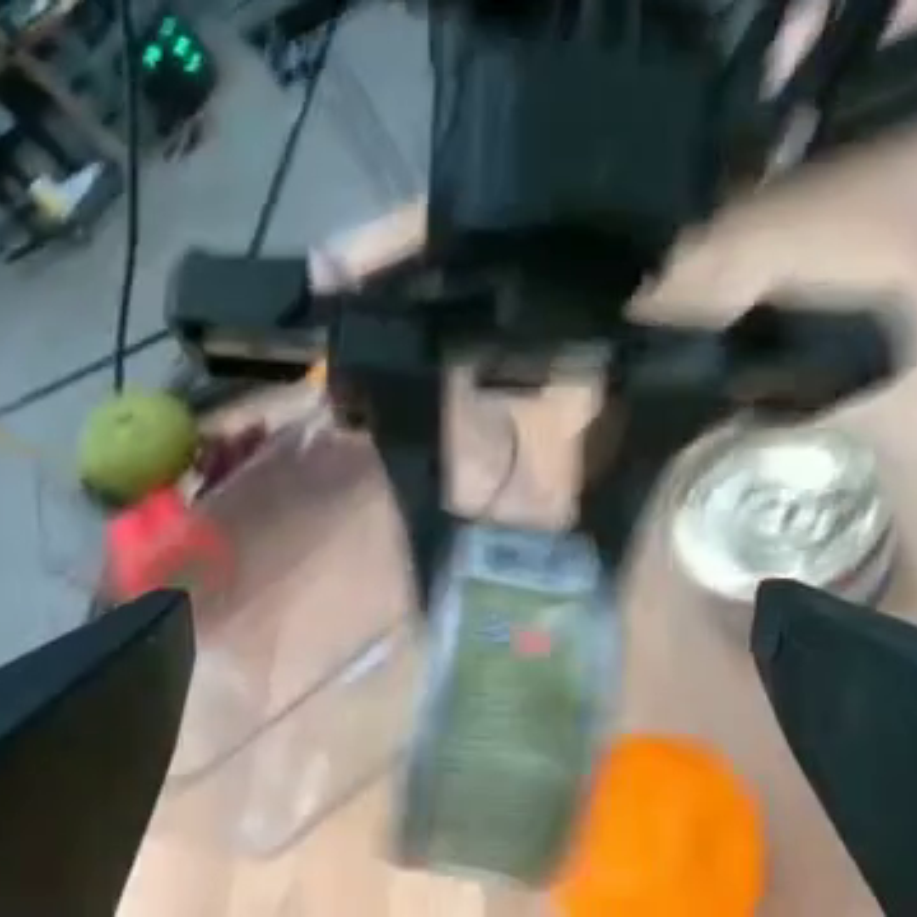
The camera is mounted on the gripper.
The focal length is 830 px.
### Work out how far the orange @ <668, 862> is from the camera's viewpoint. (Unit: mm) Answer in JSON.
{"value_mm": 247}

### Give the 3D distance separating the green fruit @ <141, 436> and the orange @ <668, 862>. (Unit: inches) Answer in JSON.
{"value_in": 16.2}

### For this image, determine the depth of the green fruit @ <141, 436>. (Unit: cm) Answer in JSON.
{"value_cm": 54.3}

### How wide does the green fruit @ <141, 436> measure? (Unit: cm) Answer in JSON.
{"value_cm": 7.4}

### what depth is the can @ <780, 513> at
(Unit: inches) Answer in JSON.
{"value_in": 12.7}

